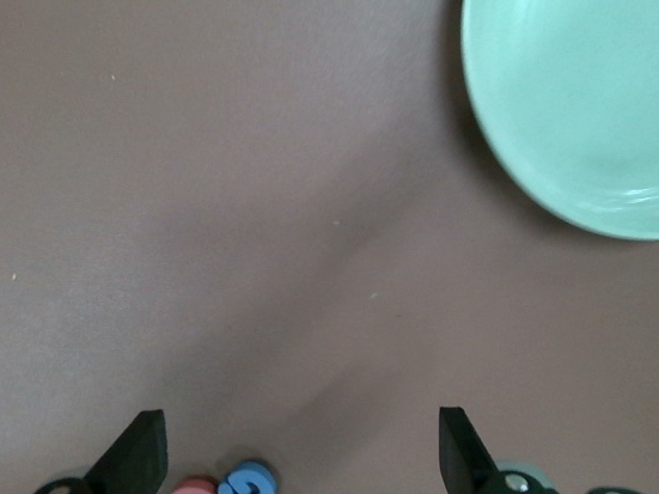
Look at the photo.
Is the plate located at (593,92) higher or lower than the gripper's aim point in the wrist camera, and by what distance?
up 5.1 inches

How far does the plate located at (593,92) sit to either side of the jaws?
right 5.6 inches

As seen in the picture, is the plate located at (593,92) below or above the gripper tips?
above

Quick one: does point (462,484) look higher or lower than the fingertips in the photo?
lower

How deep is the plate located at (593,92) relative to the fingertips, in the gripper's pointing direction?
~3.2 inches

